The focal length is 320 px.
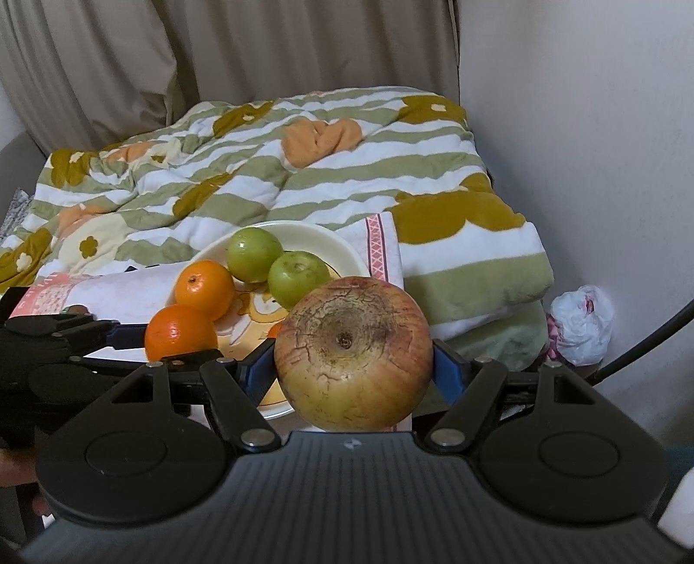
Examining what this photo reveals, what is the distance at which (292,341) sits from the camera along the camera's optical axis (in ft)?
0.38

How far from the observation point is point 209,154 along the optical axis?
2.934 feet

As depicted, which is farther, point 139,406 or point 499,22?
point 499,22

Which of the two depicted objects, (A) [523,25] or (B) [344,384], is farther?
(A) [523,25]

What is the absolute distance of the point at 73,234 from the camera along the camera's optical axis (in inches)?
27.72

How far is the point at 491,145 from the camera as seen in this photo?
3.115 ft

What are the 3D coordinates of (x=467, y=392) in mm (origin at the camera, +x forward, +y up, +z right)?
(75, -32, 30)

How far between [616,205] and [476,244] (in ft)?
1.02

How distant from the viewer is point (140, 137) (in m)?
1.11

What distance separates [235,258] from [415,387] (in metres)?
0.22

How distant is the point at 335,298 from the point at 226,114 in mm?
1190

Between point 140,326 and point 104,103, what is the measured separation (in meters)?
1.45

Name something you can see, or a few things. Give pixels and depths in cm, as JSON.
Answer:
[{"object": "apple", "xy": [354, 354], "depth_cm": 10.9}]

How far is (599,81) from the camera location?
14.83 inches

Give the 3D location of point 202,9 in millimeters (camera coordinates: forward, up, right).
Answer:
(857, 1003, -580)

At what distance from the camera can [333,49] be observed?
1.10m

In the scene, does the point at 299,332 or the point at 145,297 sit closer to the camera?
the point at 299,332

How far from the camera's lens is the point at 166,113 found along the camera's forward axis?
3.770ft
